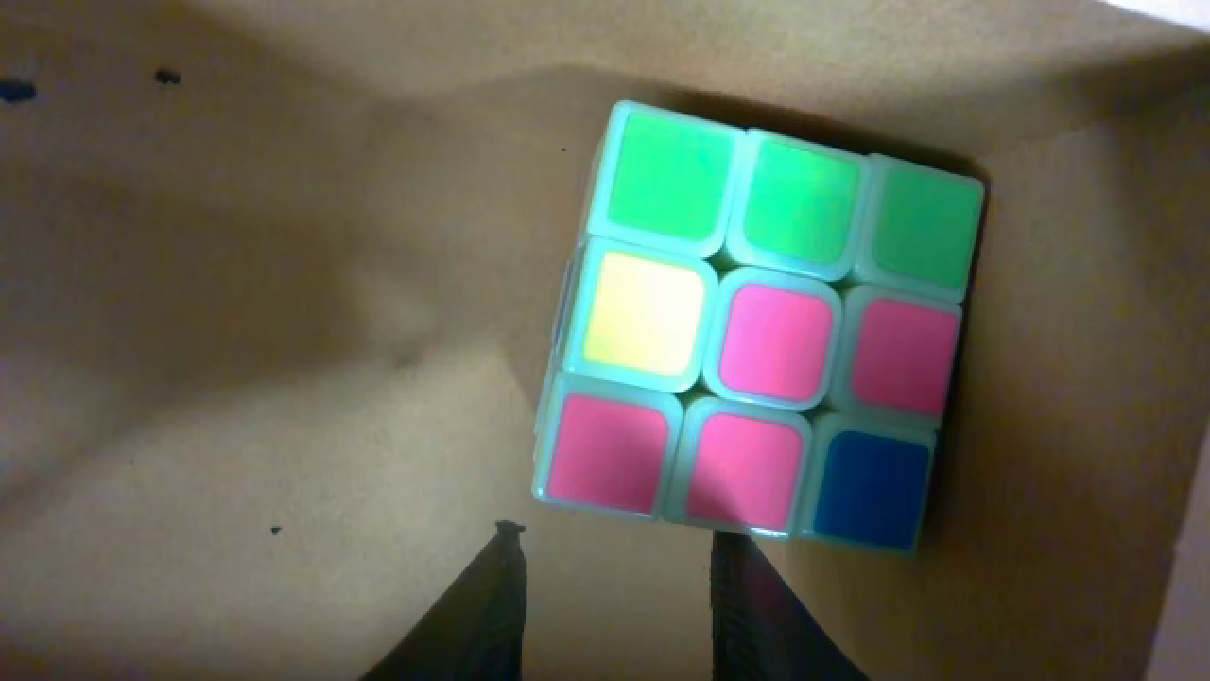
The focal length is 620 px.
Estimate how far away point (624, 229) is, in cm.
8.1
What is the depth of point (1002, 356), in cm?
8.1
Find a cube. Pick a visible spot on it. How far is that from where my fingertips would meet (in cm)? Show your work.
Where the fingertips would meet: at (598, 563), depth ≈ 9.5 cm
Cube: at (776, 328), depth ≈ 8.3 cm
Ahead = object depth - fingertip depth = 8.3 - 9.5 = -1.2 cm
Right of the fingertips ≈ 2.4 cm
Down from the fingertips ≈ -3.6 cm
Distance = √(ahead² + right² + down²) = √((-1.2)² + 2.4² + (-3.6)²) = 4.5 cm
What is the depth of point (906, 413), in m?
0.086
